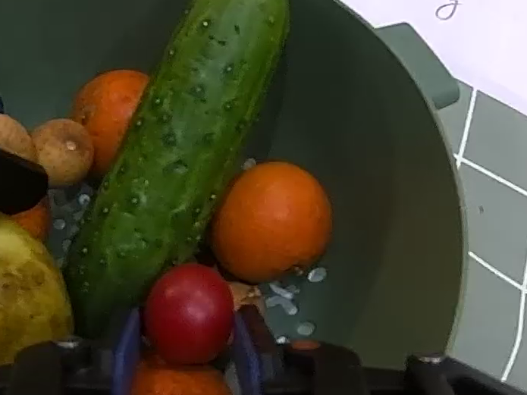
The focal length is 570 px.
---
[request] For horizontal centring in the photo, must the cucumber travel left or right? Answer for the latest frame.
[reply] right
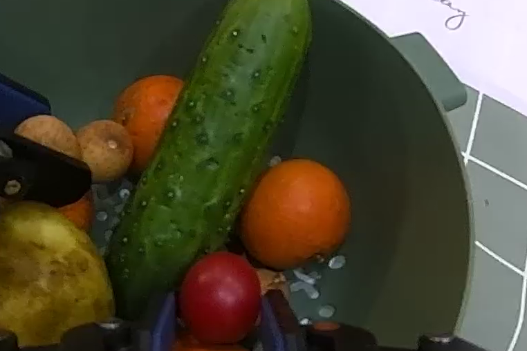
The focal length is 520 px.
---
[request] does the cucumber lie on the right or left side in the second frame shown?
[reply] left
